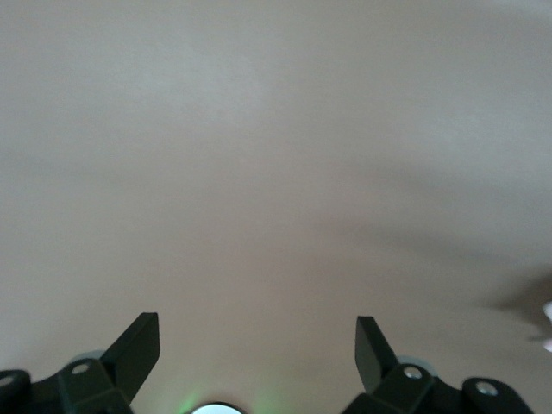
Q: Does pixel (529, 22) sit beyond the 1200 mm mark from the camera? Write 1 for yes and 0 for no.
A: 0
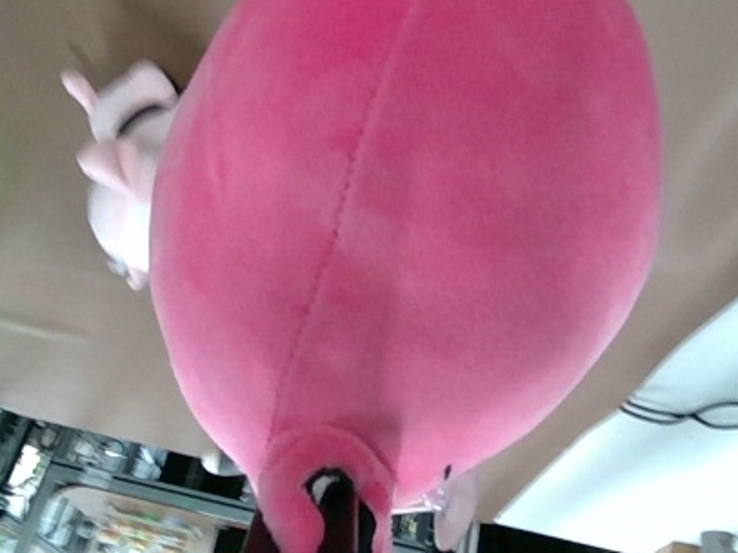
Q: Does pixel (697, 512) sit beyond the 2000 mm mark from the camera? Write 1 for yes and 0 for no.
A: 0
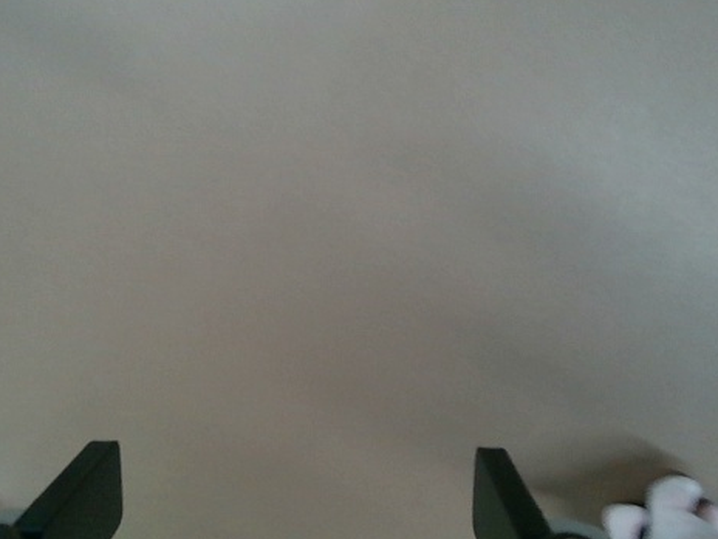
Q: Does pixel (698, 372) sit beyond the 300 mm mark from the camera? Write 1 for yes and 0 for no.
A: 1
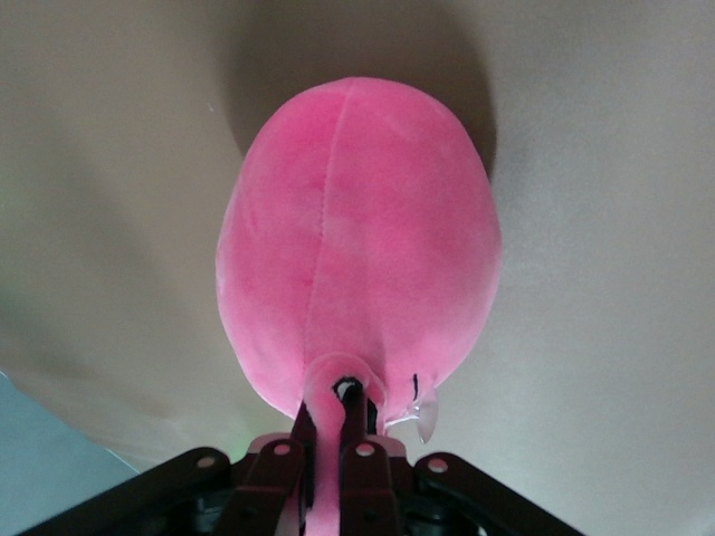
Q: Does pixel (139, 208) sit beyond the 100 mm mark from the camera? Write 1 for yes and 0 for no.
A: 1
